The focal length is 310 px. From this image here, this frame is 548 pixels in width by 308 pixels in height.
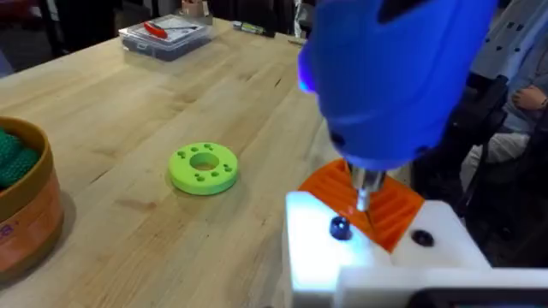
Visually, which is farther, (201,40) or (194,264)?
(201,40)

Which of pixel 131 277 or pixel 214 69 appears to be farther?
pixel 214 69

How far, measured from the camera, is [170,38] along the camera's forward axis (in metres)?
0.69

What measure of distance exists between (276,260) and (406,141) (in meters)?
0.26

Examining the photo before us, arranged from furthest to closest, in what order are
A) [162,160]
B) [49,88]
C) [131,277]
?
[49,88], [162,160], [131,277]

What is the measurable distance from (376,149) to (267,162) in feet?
1.17

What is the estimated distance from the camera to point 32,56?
97.39 inches

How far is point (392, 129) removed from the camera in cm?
8.8

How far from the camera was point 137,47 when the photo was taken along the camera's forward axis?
68.7cm

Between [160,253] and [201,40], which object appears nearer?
[160,253]

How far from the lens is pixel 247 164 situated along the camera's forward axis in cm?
44.1

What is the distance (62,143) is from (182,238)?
0.24 meters

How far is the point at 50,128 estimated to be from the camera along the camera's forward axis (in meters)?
0.45

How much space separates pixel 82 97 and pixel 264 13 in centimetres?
130.4

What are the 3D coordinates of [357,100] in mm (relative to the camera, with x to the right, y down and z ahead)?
(24, -16, 86)

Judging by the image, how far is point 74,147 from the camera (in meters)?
0.42

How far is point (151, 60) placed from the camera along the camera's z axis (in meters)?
0.68

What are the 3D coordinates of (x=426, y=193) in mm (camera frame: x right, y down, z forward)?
(207, 49, 416)

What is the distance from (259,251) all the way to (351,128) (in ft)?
0.86

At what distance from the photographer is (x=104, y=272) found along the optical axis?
0.949ft

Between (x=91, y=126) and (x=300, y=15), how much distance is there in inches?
53.58

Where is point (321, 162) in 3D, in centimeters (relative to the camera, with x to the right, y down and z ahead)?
(7.5, 0.9, 46.9)

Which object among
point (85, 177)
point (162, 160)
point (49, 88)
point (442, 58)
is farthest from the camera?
point (49, 88)
